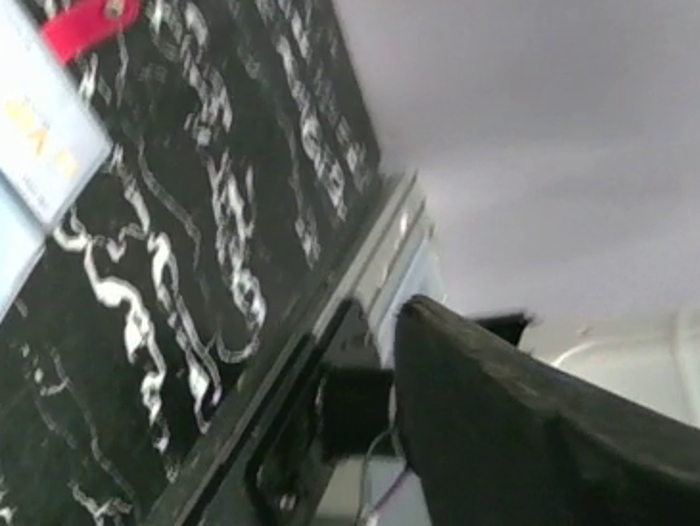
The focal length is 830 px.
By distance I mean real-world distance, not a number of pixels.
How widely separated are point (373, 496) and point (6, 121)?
434 millimetres

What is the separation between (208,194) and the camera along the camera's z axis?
48.8cm

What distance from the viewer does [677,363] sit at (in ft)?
1.520

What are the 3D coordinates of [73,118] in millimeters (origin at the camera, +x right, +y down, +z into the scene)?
(-121, -63, 347)

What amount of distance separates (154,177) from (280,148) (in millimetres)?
153

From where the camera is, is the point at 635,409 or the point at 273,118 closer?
the point at 635,409

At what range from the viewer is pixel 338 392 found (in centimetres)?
56.9

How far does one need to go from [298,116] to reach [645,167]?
302mm

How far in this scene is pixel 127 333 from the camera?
0.409 metres

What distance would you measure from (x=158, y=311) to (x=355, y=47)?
37.3cm

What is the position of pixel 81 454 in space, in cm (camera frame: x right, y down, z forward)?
(-12.3, 8.8, 37.2)

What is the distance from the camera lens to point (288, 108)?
0.596m

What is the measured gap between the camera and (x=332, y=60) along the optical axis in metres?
0.677

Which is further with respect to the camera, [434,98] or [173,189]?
[434,98]

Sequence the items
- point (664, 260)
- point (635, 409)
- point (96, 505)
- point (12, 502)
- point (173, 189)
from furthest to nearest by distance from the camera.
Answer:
point (664, 260), point (173, 189), point (96, 505), point (12, 502), point (635, 409)

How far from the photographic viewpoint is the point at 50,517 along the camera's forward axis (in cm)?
35.0

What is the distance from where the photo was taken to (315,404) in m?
0.568

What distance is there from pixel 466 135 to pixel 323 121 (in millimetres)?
161

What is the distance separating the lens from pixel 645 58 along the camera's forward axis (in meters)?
0.677

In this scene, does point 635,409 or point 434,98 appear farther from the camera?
point 434,98

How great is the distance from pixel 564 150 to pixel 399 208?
14.5 cm

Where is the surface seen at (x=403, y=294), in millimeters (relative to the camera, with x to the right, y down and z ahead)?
(44, 27, 757)

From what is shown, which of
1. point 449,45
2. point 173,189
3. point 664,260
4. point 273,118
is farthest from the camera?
point 664,260
